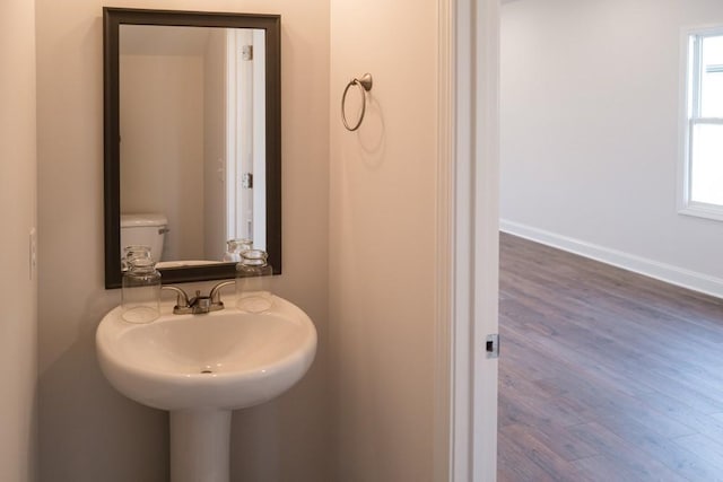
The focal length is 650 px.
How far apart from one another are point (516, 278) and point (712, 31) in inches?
97.4

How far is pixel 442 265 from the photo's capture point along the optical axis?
148 centimetres

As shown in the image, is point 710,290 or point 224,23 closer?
point 224,23

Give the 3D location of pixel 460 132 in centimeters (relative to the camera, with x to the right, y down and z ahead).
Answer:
(21, -23, 142)

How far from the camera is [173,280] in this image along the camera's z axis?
6.77ft

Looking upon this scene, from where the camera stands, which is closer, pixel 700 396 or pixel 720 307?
pixel 700 396

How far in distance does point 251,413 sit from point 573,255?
513cm

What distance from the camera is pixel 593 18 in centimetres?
620

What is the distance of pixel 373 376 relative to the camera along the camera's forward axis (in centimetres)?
195

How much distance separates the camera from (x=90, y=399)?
2.03 meters

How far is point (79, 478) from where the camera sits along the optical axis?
2045mm

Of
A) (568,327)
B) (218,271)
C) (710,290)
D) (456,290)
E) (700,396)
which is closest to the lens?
(456,290)

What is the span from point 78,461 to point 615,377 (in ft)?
8.95

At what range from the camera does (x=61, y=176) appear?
6.23 ft

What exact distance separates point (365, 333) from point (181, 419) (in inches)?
23.2

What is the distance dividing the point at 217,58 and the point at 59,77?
457 mm

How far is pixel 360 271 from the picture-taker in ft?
6.60

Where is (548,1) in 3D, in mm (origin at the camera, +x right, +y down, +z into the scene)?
(1960, -2511, 6859)

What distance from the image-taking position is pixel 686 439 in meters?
2.87

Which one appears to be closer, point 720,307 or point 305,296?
point 305,296

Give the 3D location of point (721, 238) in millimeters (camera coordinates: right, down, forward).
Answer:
(2806, -18, 5102)

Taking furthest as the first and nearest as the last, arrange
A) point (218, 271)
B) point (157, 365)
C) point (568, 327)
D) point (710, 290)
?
point (710, 290) > point (568, 327) > point (218, 271) > point (157, 365)

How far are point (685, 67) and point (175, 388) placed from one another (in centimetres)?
514
